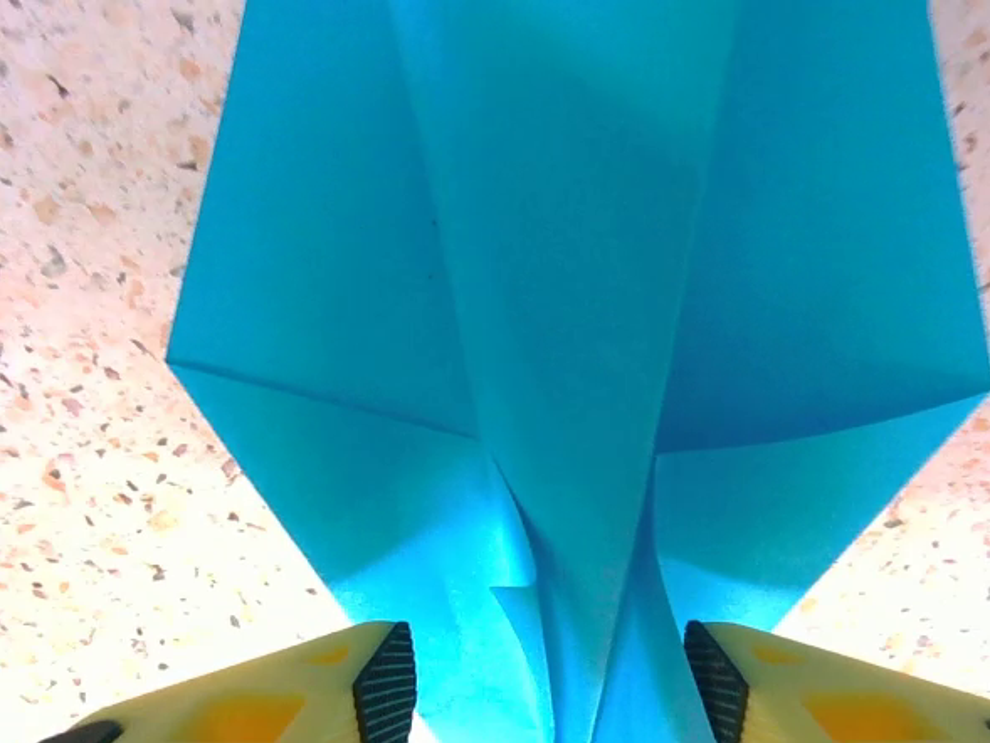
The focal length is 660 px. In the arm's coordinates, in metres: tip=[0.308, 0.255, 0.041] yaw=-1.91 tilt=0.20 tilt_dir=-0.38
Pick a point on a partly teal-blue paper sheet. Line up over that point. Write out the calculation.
Partly teal-blue paper sheet: pixel (721, 264)
Spot straight below the gripper: (545, 548)
Offset right in the picture ~ 0.028 m
Offset up in the picture ~ 0.053 m
Picture right, in the arm's axes = (cos(yaw), sin(yaw)) = (cos(-1.91), sin(-1.91)) = (-0.333, -0.943)
Picture up, in the arm's axes = (-sin(yaw), cos(yaw)) = (0.943, -0.333)
Move = offset right * picture right + offset up * picture up = 0.028 * (-0.333, -0.943) + 0.053 * (0.943, -0.333) = (0.041, -0.044) m
New position = tip + move = (0.308, 0.255) + (0.041, -0.044) = (0.349, 0.211) m
Length of the move = sqrt(0.041**2 + (-0.044)**2) = 0.060 m
Lined up already (within 0.02 m)? 0.060 >= 0.02, so no
